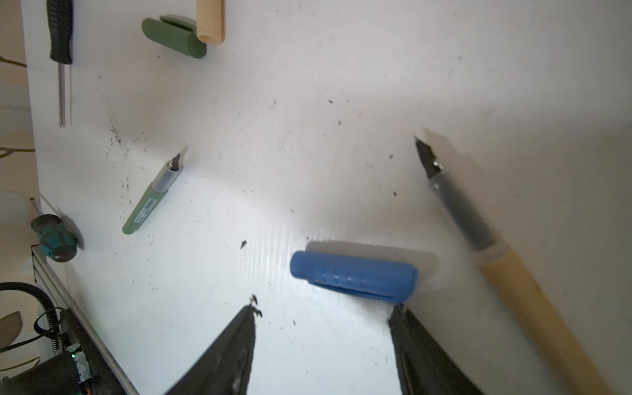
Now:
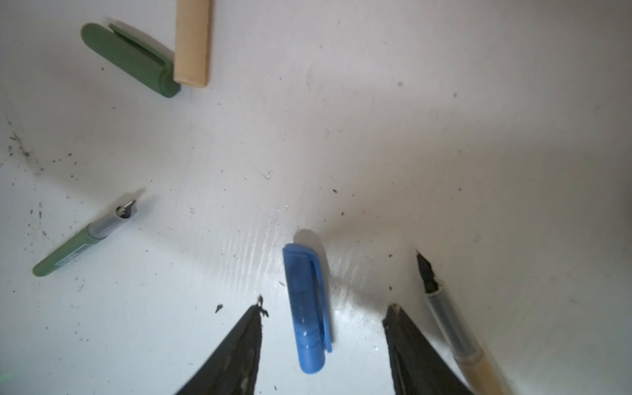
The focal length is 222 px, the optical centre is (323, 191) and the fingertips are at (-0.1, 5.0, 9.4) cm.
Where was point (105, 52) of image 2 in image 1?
[156, 36]
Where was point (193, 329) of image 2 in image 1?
[225, 266]
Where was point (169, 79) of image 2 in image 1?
[195, 40]
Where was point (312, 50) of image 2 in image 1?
out of view
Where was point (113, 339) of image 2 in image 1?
[173, 286]
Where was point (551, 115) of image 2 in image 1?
out of view
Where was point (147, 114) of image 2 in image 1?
[187, 82]
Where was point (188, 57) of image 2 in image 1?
[206, 13]
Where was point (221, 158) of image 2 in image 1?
[237, 101]
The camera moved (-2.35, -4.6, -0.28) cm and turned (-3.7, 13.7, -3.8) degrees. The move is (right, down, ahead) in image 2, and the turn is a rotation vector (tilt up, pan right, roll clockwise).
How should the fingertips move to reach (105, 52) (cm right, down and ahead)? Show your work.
Same point in image 1: (156, 36)
Lens distortion: small
Corrected for the turn = (156, 36) rotated by (3.7, -13.7, 3.8) degrees = (53, -49)
Parallax in y = -49 - 52 = -101 px
Pixels from centre = -49 - 191 = -240 px
Depth = (focal length * move down - pixels from centre * move ahead) / parallax = (222 * (-4.6) - (-240) * (-0.28)) / (-101) = (-1021.2 - 67.2) / (-101) = -1088.4 / (-101) = 10.8 cm
Right of the camera: about -10.7 cm
Down from the camera: about -6.3 cm
Offset = (right, down, depth) - fingertips = (-10.7, -6.3, 10.8) - (-0.1, 5.0, 9.4) = (-10.6, -11.3, 1.4) cm
Between the fingers? no
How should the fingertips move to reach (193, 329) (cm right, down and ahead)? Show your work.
Same point in image 1: (225, 266)
Lens distortion: small
Corrected for the turn = (225, 266) rotated by (3.7, -13.7, 3.8) degrees = (150, 251)
Parallax in y = 251 - 329 = -78 px
Pixels from centre = 251 - 191 = 60 px
Depth = (focal length * move down - pixels from centre * move ahead) / parallax = (222 * (-4.6) - 60 * (-0.28)) / (-78) = (-1021.2 - (-16.8)) / (-78) = -1004.4 / (-78) = 12.9 cm
Right of the camera: about -7.7 cm
Down from the camera: about 7.6 cm
Offset = (right, down, depth) - fingertips = (-7.7, 7.6, 12.9) - (-0.1, 5.0, 9.4) = (-7.6, 2.6, 3.5) cm
Between the fingers? no
